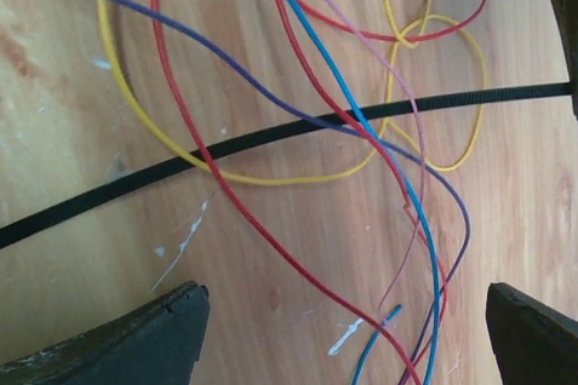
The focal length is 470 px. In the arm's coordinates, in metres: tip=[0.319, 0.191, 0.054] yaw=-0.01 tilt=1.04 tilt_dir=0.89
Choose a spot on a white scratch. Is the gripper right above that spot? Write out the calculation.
White scratch: at (355, 325)
Going straight down, the gripper lands at: (262, 275)
Offset right in the picture ≈ 0.050 m
Offset up in the picture ≈ -0.030 m
Picture right, in the arm's axes = (cos(yaw), sin(yaw)) = (cos(-0.01), sin(-0.01)) = (1.000, -0.010)
Picture up, in the arm's axes = (-sin(yaw), cos(yaw)) = (0.010, 1.000)
Move = offset right × picture right + offset up × picture up = 0.050 × (1.000, -0.010) + (-0.030) × (0.010, 1.000) = (0.050, -0.030) m
Target = tip + move = (0.319, 0.191) + (0.050, -0.030) = (0.369, 0.161) m
Distance to move = √(0.050² + (-0.030)²) = 0.058 m
Lined up (within 0.02 m)? 0.058 ≥ 0.02, so no
